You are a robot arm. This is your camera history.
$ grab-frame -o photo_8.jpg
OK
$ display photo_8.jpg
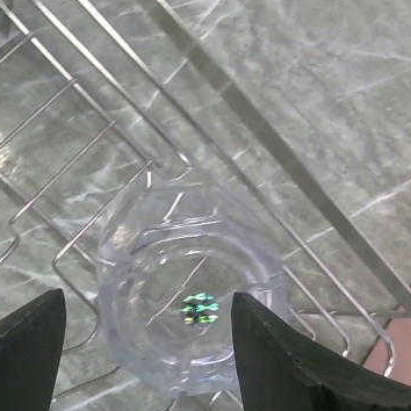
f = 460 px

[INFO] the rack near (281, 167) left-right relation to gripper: right
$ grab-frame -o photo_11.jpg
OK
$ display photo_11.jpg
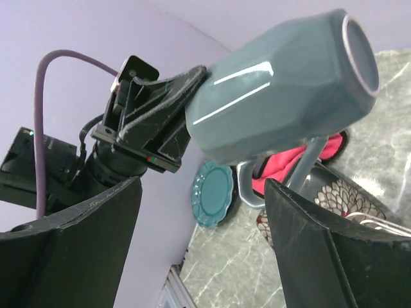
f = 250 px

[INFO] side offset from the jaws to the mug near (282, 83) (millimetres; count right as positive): +43
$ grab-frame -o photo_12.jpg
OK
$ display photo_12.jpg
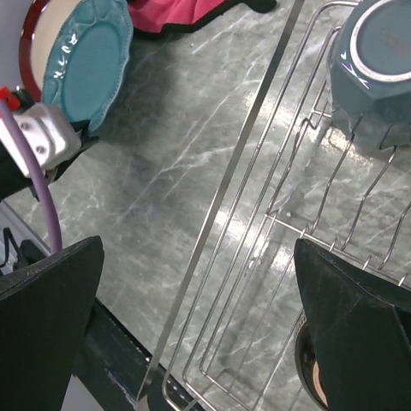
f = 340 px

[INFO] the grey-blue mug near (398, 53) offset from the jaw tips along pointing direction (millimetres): 94
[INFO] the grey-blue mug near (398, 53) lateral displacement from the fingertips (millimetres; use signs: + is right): +105
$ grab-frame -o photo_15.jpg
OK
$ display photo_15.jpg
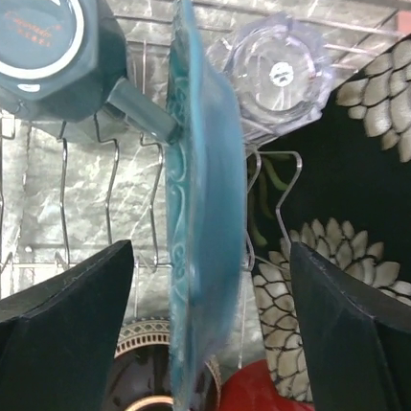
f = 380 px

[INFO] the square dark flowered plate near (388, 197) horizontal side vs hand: right
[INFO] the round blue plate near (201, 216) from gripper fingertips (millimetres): 37
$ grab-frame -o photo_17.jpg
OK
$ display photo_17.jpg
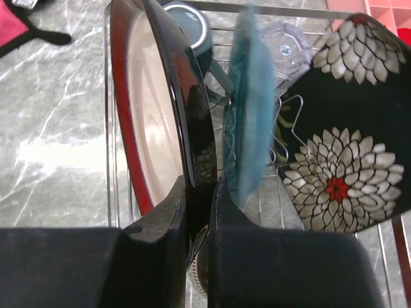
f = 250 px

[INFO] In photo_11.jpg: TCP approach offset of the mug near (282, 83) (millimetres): 32
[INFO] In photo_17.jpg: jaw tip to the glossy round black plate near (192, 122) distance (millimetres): 46
